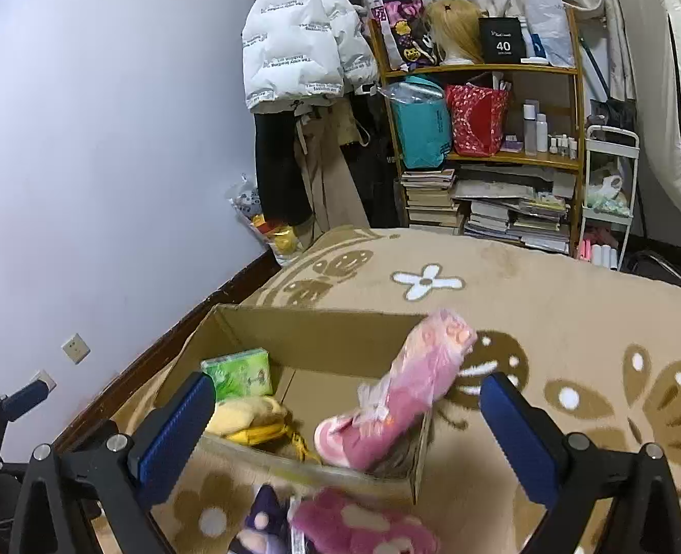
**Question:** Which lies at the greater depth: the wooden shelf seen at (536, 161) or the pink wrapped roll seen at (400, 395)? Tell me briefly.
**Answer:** Looks like the wooden shelf.

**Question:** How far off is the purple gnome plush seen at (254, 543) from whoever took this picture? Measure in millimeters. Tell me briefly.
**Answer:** 177 mm.

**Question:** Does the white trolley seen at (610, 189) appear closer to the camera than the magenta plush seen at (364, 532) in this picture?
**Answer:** no

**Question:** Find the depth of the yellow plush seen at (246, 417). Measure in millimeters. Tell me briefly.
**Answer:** Maybe 256 mm.

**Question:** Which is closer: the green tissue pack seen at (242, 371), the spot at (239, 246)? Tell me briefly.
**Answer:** The nearer one is the green tissue pack seen at (242, 371).

